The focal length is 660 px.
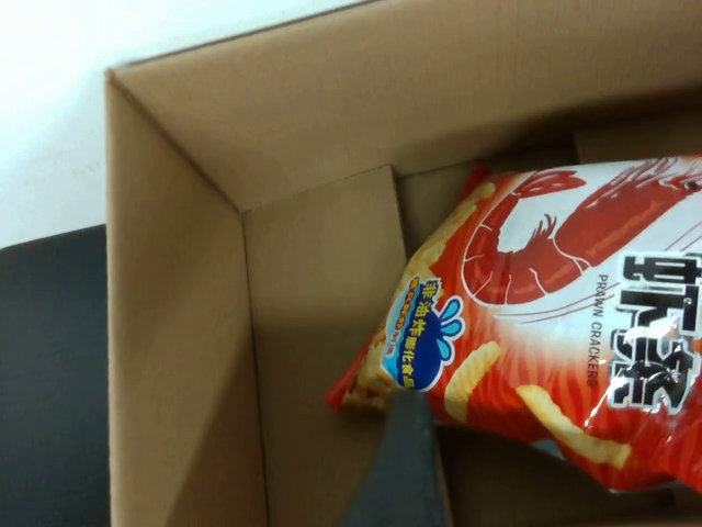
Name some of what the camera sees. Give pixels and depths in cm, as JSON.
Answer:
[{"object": "bag", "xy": [548, 298], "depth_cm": 24.8}]

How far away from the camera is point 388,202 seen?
37.6 cm

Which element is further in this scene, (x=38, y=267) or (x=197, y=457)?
(x=38, y=267)

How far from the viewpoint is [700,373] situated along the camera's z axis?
216 mm

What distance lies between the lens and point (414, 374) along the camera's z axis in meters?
0.282

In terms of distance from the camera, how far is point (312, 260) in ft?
1.254

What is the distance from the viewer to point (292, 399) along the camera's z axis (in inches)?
14.08

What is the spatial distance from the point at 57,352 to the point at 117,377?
0.211m

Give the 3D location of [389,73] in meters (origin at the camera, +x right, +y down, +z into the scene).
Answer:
(0.019, -0.090, 0.299)

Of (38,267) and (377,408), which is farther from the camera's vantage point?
(38,267)

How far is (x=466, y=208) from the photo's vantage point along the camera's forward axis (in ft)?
1.039

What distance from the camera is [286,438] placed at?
35.2 cm

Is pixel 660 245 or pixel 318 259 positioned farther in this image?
pixel 318 259

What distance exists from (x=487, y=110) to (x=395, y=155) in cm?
5.5

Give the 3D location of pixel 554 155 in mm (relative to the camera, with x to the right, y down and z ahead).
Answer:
(117, -66, 377)

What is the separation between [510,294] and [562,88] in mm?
127

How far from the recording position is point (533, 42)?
293mm

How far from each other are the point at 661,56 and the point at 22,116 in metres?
0.309
